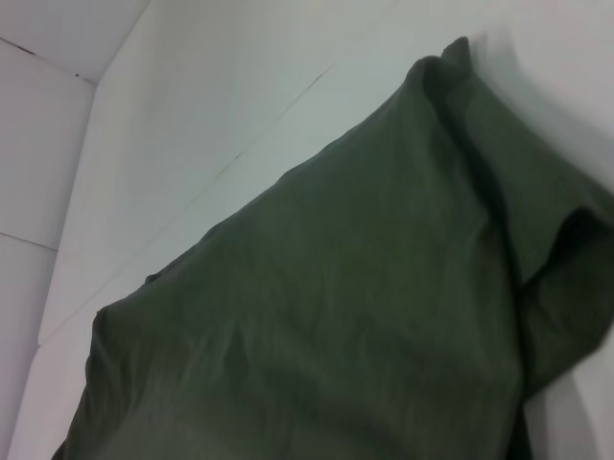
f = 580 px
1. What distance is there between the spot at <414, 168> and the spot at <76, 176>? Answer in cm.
93.1 centimeters
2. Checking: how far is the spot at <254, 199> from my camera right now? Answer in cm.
47.1 centimeters
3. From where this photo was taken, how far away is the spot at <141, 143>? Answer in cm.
80.9 centimeters
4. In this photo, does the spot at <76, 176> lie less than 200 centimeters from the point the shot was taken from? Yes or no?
yes
